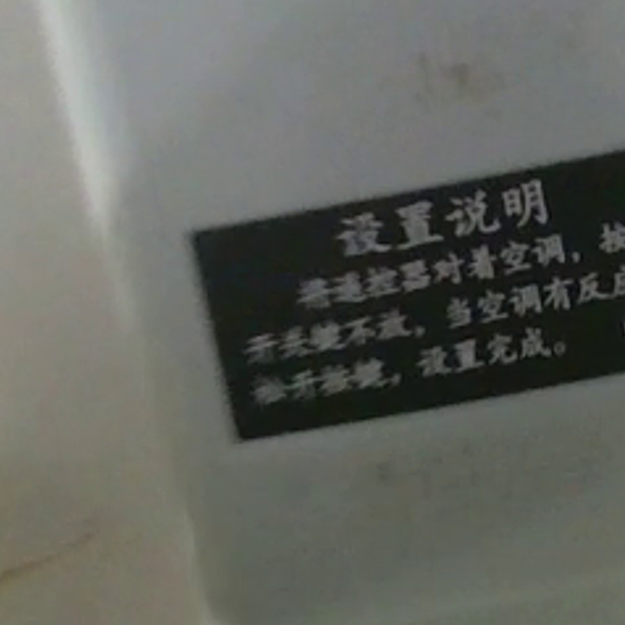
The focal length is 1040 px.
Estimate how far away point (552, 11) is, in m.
0.075
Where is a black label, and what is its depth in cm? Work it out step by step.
Location: (531, 279)
Endpoints: (432, 189), (472, 401)
Apparent span = √((472 - 432)² + (401 - 189)²) = 216 px
True span ≈ 1.7 cm
Distance = focal length · true span / apparent span = 1040 · 1.7 / 216 = 8.2 cm
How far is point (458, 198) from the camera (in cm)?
7.7
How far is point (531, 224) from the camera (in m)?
0.077
